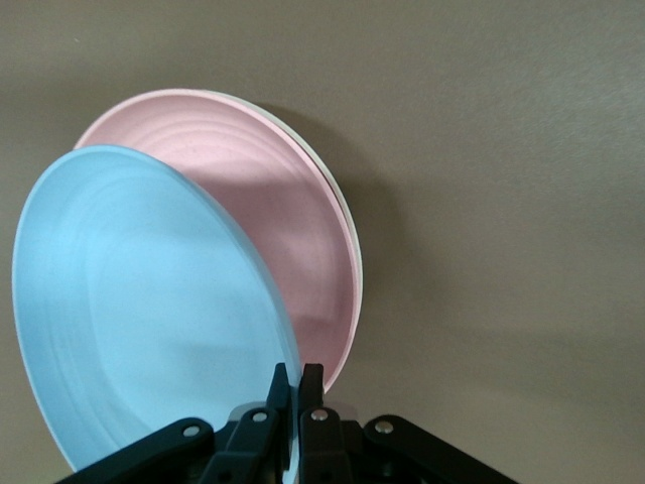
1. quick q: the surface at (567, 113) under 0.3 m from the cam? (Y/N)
Y
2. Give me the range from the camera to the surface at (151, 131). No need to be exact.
0.20 m
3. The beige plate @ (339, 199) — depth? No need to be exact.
0.20 m
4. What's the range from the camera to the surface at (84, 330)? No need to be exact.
0.21 m
